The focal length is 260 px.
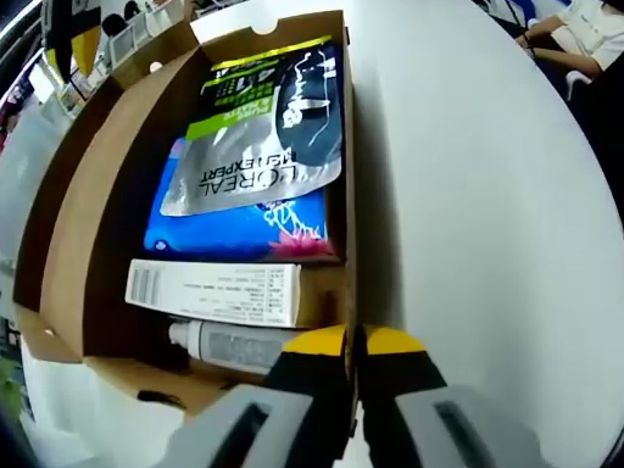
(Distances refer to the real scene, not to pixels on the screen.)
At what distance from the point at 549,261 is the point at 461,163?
4.44 inches

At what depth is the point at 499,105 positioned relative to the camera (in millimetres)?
201

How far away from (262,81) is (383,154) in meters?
0.118

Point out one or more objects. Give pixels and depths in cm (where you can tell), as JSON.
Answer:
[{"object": "blue soft pack", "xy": [234, 229], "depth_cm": 13.7}, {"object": "brown shoe box", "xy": [347, 137]}, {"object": "white tube", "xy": [226, 346]}, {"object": "white carton", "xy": [216, 291], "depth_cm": 11.6}]

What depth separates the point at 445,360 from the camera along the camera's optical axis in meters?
0.135

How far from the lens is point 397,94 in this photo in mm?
230

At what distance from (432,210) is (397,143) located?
70mm

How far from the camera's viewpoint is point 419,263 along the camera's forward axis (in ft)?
0.536

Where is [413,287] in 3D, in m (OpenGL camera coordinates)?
(0.066, -0.036, -0.159)

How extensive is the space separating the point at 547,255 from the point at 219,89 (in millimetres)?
308

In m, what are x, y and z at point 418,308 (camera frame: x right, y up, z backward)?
(0.068, -0.050, -0.152)

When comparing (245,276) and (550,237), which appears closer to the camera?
(245,276)

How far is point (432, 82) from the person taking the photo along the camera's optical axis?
230mm

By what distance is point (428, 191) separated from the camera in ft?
0.596

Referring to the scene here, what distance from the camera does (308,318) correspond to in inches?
4.85

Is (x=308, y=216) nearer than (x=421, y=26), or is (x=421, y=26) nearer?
(x=308, y=216)

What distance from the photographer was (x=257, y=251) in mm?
135
